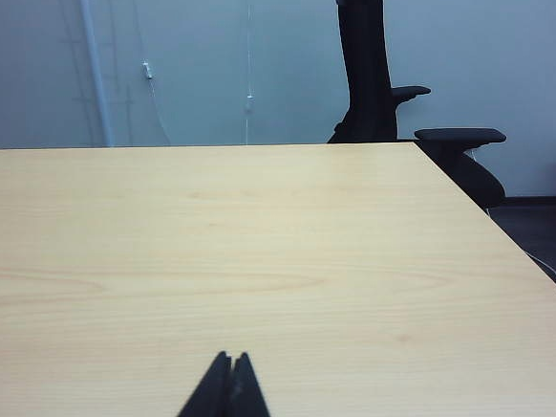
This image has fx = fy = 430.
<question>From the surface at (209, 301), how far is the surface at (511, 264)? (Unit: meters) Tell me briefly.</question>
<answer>Roughly 0.297 meters.</answer>
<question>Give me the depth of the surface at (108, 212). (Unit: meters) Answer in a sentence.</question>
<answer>I'd estimate 0.531 meters.</answer>
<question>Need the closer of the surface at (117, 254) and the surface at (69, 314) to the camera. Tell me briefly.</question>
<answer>The surface at (69, 314), it seems.</answer>
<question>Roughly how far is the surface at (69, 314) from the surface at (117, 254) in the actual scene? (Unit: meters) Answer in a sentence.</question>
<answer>My estimate is 0.092 meters.</answer>
